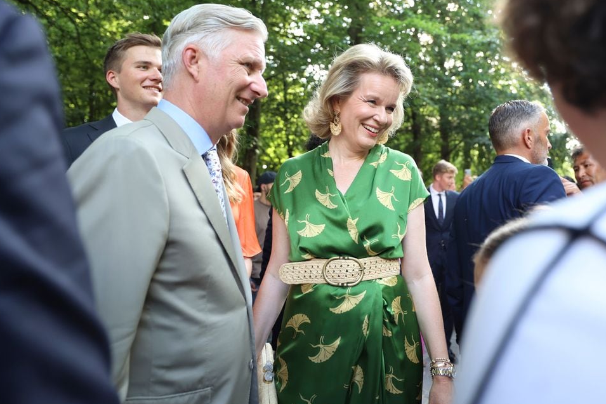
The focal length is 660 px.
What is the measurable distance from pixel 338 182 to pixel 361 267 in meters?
0.43

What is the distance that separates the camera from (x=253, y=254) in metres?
4.31

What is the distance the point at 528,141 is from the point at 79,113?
32.3 ft

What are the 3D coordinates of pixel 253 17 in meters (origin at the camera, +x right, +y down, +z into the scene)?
(-0.18, -0.66, 2.35)

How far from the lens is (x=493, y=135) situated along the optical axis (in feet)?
15.0

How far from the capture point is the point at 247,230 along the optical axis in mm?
4283

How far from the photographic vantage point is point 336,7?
12.4m

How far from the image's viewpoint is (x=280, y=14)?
11.5 metres

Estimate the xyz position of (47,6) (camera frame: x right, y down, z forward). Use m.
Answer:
(-4.07, -3.11, 10.46)

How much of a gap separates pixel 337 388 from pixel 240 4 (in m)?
8.76

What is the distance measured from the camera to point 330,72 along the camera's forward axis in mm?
3147

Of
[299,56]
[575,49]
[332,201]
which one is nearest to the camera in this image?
[575,49]

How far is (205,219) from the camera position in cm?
185

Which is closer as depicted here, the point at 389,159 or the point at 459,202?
the point at 389,159

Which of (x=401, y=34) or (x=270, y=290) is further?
(x=401, y=34)

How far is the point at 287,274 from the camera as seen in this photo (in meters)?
2.85

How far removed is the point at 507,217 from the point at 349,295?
1843 millimetres

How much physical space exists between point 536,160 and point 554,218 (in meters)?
4.07

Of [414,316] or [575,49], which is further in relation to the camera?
[414,316]

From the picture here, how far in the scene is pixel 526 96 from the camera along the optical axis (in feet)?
51.9

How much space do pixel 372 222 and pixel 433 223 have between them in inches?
223

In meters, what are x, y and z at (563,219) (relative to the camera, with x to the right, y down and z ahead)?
(0.29, 0.02, 0.73)

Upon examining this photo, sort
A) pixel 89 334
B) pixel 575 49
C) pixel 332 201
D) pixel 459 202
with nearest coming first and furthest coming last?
pixel 89 334 → pixel 575 49 → pixel 332 201 → pixel 459 202
